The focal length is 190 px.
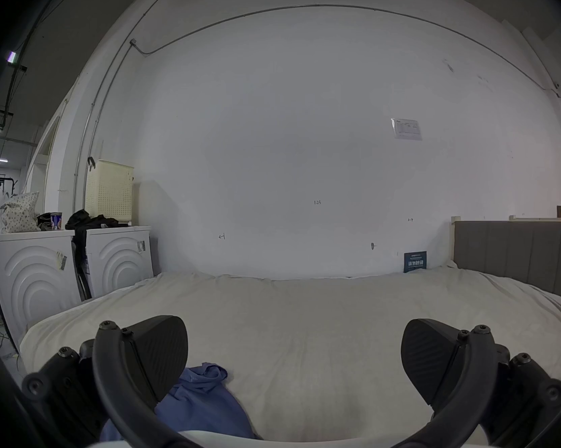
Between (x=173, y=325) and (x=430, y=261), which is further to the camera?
(x=430, y=261)

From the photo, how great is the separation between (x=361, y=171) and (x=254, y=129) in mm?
793

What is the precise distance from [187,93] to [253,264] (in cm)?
170.2

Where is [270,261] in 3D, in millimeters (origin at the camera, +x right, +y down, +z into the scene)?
(-69, 246, 1258)

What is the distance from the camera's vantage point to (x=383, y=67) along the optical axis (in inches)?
39.17

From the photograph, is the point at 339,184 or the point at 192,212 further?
the point at 192,212

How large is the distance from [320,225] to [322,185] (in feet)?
0.822

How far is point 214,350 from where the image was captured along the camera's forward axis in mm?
429

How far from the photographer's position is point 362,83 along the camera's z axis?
1053 mm

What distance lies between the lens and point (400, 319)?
1.632ft

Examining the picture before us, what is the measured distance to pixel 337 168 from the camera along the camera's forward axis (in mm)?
1130

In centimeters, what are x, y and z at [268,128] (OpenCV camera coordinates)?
(-9.2, -66.6, 124.2)

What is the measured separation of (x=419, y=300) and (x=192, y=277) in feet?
3.981

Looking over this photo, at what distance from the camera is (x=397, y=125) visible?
1008mm

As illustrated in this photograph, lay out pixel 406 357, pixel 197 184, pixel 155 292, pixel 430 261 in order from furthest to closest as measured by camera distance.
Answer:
pixel 197 184 > pixel 430 261 > pixel 155 292 > pixel 406 357

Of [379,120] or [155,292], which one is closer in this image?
[155,292]

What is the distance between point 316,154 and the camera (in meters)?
1.163

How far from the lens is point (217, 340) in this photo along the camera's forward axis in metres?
0.478

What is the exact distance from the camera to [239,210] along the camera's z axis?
1.312 m

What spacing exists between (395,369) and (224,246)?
1.255m

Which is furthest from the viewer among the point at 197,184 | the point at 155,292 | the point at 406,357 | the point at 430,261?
the point at 197,184

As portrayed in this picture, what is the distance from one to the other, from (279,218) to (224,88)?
122.6cm

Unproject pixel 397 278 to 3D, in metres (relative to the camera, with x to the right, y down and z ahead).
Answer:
(0.632, 0.303, 0.893)
